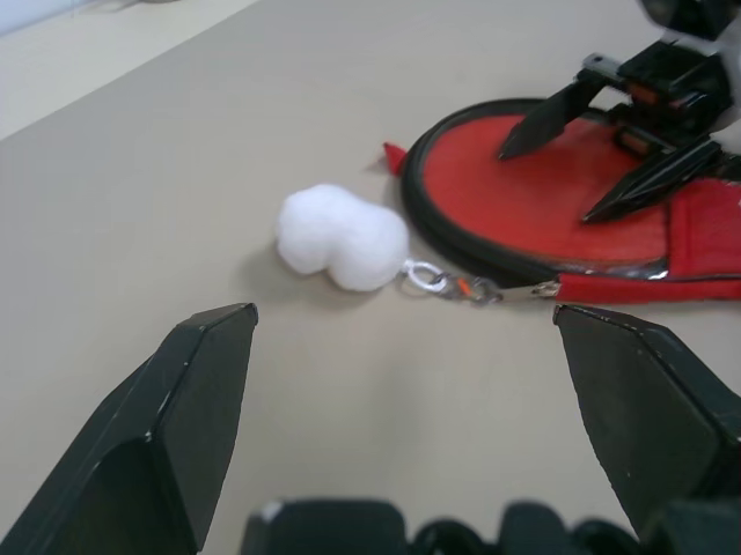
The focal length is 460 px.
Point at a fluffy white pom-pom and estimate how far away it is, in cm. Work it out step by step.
Position in the image: (336, 231)
Edge pixels: (280, 215), (403, 261)
Span in the image = √((403 − 280)² + (261 − 215)²) = 131 px
True span ≈ 6.4 cm
Distance from the camera = focal length × true span / span in the image = 460 × 6.4 / 131 = 22.5 cm
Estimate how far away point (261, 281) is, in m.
0.241
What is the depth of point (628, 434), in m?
0.074
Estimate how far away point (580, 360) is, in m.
0.092
